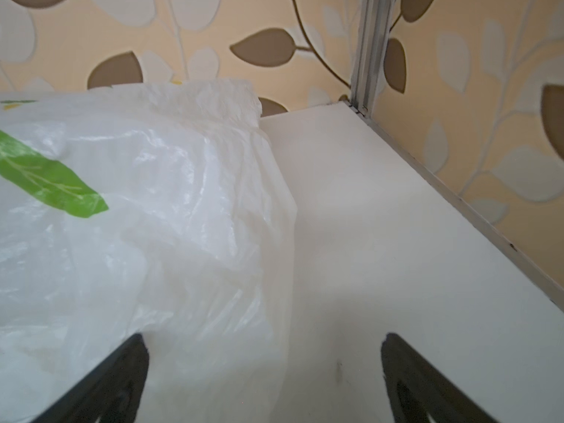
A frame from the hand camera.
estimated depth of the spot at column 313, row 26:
15.9 in
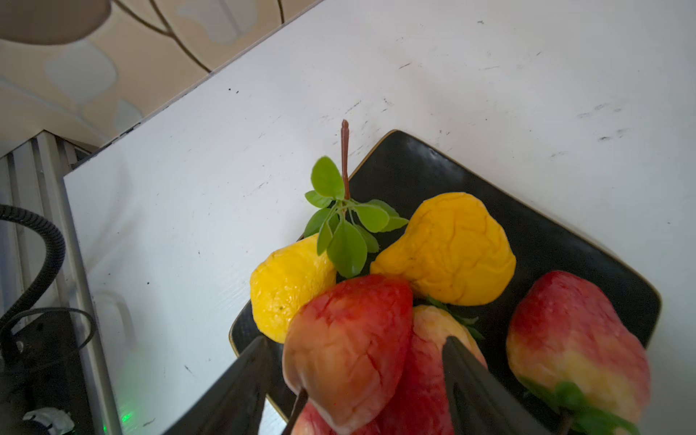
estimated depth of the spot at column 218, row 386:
2.6 in
